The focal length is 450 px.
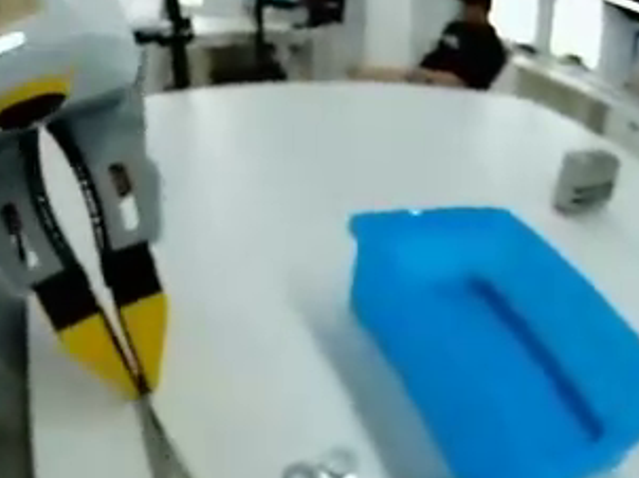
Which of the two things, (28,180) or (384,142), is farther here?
(384,142)

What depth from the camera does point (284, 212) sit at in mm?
352

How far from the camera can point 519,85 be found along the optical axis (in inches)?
107.88

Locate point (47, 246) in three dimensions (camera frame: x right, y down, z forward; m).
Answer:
(-0.104, -0.001, 0.152)

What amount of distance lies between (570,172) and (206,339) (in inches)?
16.16

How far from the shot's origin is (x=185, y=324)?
0.757ft

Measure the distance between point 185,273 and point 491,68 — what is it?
2.08m

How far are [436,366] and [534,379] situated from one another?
3.46 inches

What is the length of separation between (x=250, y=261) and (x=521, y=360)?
0.590 feet

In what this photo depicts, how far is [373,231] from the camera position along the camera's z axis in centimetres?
24.4

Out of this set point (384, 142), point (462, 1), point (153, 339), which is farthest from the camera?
point (462, 1)

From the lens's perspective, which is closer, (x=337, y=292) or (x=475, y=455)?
(x=475, y=455)

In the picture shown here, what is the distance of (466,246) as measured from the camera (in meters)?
0.28

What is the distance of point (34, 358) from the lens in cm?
19.4

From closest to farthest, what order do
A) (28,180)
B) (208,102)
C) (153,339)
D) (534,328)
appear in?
(28,180) < (153,339) < (534,328) < (208,102)

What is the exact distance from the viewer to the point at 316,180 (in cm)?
41.4

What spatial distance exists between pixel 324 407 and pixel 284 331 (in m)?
0.05

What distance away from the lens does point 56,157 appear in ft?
1.46

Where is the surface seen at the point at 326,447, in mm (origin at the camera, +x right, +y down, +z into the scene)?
(6, 87, 177)

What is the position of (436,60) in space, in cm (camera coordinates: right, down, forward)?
(58.8, -86.0, 198.6)

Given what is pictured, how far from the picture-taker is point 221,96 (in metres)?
0.69

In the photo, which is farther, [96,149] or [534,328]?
[534,328]

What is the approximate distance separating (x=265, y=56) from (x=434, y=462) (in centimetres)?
216.3
